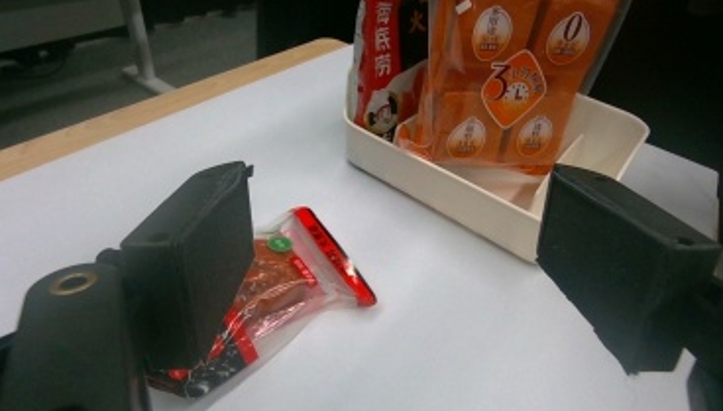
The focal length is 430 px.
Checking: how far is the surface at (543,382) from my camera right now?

About 263 mm

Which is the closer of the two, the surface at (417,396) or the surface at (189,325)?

The surface at (189,325)

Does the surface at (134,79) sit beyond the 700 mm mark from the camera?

Yep

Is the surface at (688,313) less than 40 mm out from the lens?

Nope

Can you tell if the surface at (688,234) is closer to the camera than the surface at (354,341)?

Yep

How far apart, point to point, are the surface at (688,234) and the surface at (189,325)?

About 88 mm

